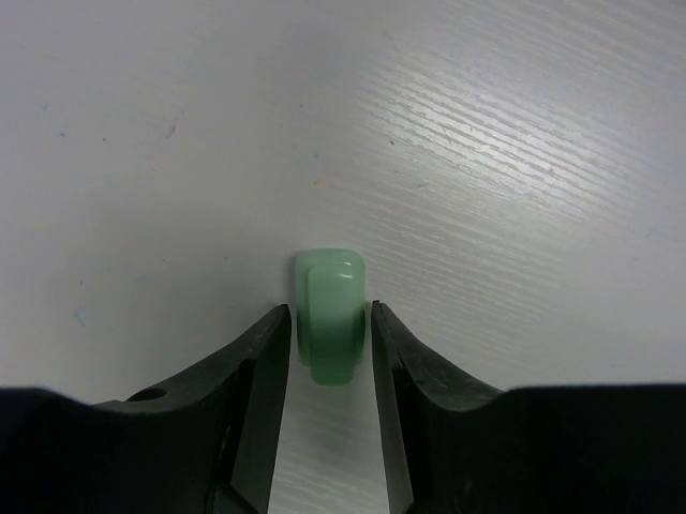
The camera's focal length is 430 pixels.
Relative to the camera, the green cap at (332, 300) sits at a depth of 15 centimetres.
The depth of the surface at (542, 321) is 16 centimetres.
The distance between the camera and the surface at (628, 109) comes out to 15 centimetres.
